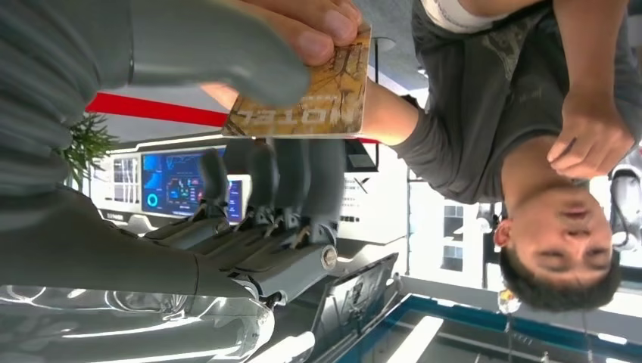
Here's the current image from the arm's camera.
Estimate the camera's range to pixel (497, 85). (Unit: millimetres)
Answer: 568
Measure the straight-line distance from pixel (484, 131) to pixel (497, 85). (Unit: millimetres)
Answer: 82
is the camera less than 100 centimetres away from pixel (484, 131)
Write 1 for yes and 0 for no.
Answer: 1
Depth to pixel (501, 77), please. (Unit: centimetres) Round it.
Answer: 57
